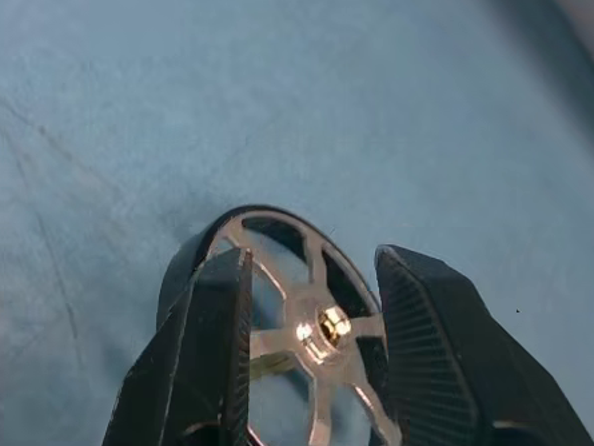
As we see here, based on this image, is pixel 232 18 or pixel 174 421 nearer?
pixel 174 421

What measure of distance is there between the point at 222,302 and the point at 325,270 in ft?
0.250

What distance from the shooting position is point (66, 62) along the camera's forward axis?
0.153m

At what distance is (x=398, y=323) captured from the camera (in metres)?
0.089

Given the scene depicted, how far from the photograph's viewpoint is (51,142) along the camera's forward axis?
14.2 cm

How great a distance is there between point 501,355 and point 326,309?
73 mm

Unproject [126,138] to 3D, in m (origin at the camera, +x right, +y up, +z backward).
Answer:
(-0.053, 0.026, -0.158)

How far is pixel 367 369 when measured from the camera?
0.480 ft

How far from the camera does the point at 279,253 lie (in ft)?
0.510

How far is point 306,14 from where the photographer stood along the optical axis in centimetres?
23.9

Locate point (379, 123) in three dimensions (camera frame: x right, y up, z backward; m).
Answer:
(0.038, 0.046, -0.245)

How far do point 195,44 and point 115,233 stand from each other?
0.272 feet

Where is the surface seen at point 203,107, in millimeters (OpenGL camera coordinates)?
(-33, 41, -182)

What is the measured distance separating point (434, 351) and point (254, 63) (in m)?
0.158

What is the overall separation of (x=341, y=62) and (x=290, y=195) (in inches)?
3.31

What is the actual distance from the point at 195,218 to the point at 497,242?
0.170 m

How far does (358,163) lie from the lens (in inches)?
8.83

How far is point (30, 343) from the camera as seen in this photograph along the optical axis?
12.2 cm

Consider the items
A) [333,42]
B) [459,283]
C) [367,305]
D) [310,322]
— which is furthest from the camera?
[333,42]

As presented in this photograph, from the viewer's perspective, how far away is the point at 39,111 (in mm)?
143

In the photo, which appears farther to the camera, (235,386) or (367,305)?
(367,305)

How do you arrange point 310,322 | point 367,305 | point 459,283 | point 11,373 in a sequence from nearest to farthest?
point 459,283, point 11,373, point 310,322, point 367,305
